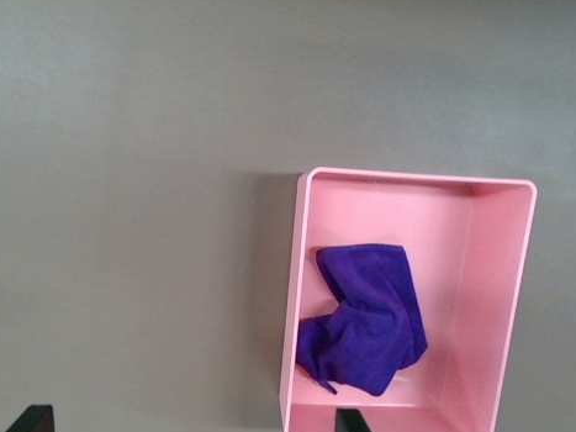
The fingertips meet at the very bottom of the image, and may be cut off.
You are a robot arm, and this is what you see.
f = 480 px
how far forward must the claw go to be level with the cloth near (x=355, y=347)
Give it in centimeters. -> 39.0 centimeters
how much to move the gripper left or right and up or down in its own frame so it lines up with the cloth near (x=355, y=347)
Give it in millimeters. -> Right: 162 millimeters, down: 107 millimeters
